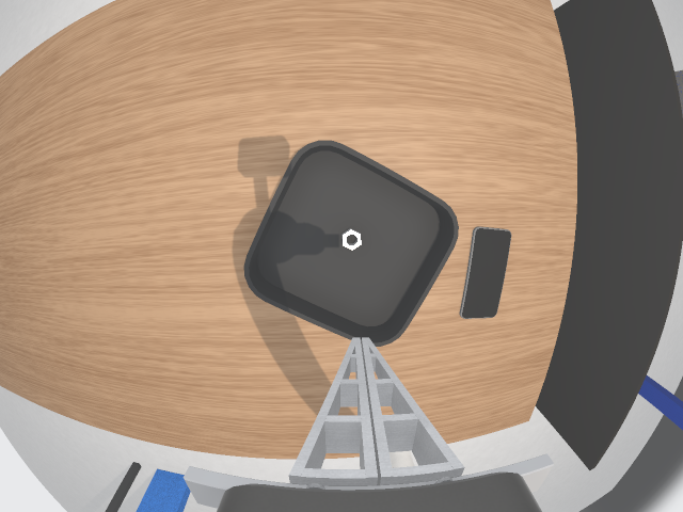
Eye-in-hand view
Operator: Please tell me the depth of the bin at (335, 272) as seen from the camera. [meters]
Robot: 0.437 meters.
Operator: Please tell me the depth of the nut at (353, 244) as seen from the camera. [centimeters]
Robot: 41.9 centimeters.
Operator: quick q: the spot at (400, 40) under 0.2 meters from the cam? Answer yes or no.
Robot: No.
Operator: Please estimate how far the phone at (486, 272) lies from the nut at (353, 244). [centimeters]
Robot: 22.7 centimeters.
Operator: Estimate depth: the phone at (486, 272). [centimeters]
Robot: 44.5 centimeters.
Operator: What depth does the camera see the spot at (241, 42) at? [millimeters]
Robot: 351 millimeters.
